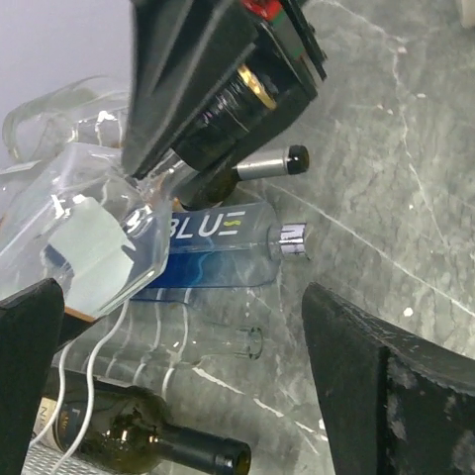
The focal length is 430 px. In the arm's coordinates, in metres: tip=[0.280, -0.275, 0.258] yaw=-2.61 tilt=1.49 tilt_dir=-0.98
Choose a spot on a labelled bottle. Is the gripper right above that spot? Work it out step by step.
Labelled bottle: at (233, 242)
Spot straight below the gripper: (370, 416)
Error right in the image ≈ -0.069 m
Error up in the image ≈ 0.137 m
Image right, in the arm's axes = (cos(yaw), sin(yaw)) = (cos(-2.61), sin(-2.61)) = (-0.862, -0.507)
Image up, in the arm's axes = (-sin(yaw), cos(yaw)) = (0.507, -0.862)
Move = error right · image right + error up · image up = -0.069 · (-0.862, -0.507) + 0.137 · (0.507, -0.862) = (0.129, -0.083) m
New position = tip + move = (0.280, -0.275) + (0.129, -0.083) = (0.409, -0.358) m
Length of the move = √(0.129² + (-0.083)²) = 0.153 m
Lined up (within 0.02 m)? 0.153 ≥ 0.02, so no
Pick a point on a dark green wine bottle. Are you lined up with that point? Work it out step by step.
Dark green wine bottle: at (134, 439)
Spot straight below the gripper: (370, 416)
Error right in the image ≈ -0.174 m
Error up in the image ≈ -0.012 m
Image right, in the arm's axes = (cos(yaw), sin(yaw)) = (cos(-2.61), sin(-2.61)) = (-0.862, -0.507)
Image up, in the arm's axes = (-sin(yaw), cos(yaw)) = (0.507, -0.862)
Move = error right · image right + error up · image up = -0.174 · (-0.862, -0.507) + (-0.012) · (0.507, -0.862) = (0.144, 0.099) m
New position = tip + move = (0.280, -0.275) + (0.144, 0.099) = (0.424, -0.176) m
Length of the move = √(0.144² + 0.099²) = 0.175 m
Lined up (within 0.02 m)? 0.175 ≥ 0.02, so no
